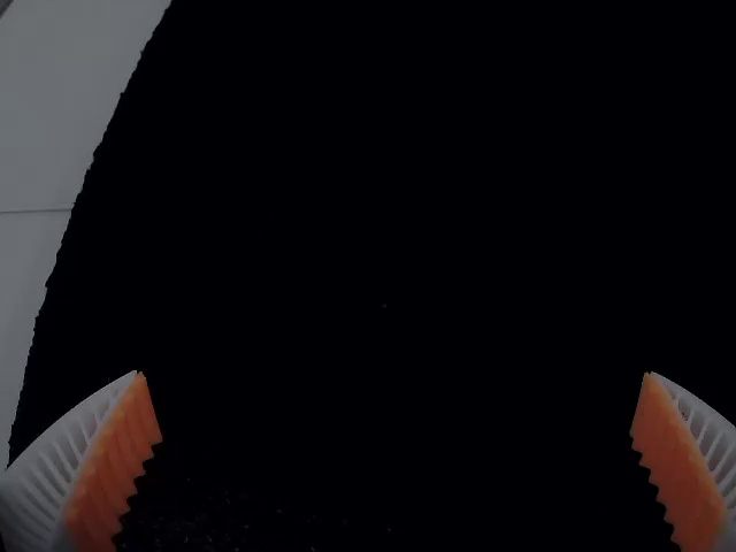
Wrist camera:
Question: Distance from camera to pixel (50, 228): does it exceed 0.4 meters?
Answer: No

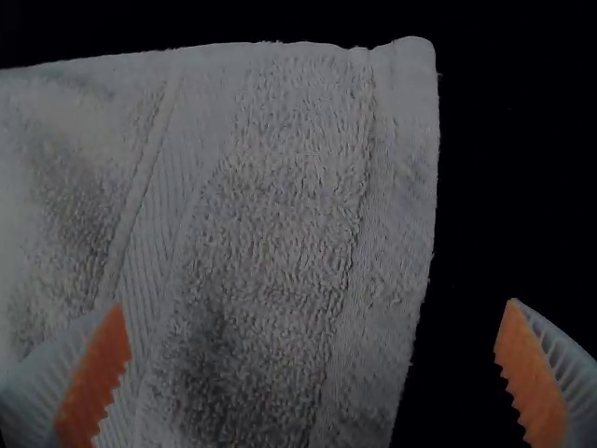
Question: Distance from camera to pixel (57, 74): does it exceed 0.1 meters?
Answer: Yes

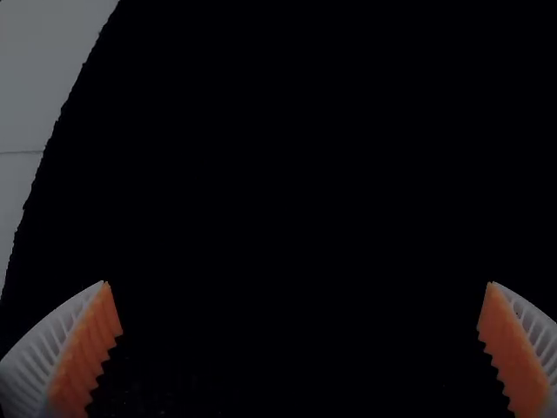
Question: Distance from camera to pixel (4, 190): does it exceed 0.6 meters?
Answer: No

